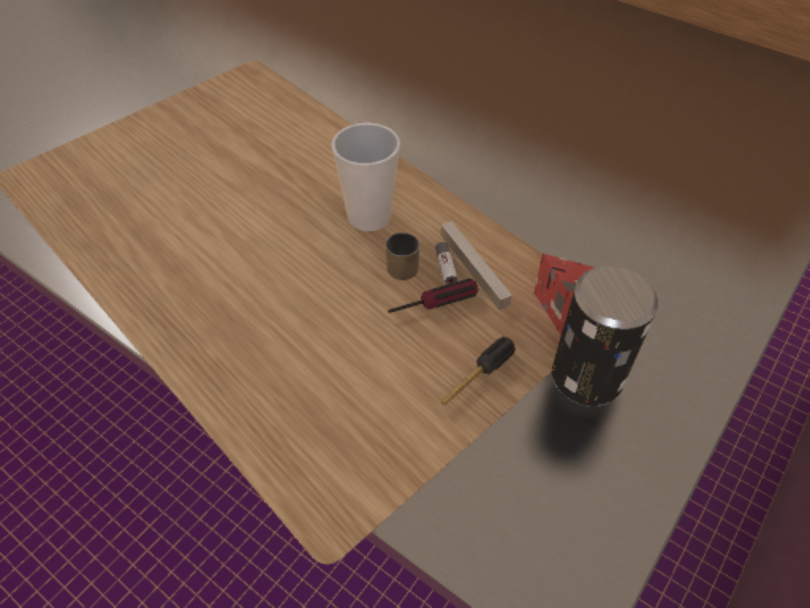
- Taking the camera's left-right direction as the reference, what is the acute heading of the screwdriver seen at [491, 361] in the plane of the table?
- roughly 45°
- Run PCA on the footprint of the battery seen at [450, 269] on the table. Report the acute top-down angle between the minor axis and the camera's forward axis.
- roughly 81°
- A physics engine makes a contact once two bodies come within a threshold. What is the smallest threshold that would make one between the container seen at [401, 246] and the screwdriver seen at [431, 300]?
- roughly 0.032 meters
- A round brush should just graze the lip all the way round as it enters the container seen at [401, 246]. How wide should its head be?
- roughly 0.033 meters
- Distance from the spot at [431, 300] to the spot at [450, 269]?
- roughly 0.048 meters
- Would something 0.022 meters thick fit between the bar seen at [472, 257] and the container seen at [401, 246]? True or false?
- true
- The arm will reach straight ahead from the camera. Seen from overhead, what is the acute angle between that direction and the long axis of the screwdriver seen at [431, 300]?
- roughly 69°
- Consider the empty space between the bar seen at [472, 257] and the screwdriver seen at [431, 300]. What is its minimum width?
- roughly 0.009 meters
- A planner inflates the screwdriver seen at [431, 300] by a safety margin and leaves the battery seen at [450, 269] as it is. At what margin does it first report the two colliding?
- roughly 0.007 meters
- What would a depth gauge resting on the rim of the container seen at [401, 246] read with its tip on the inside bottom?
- roughly 0.031 meters
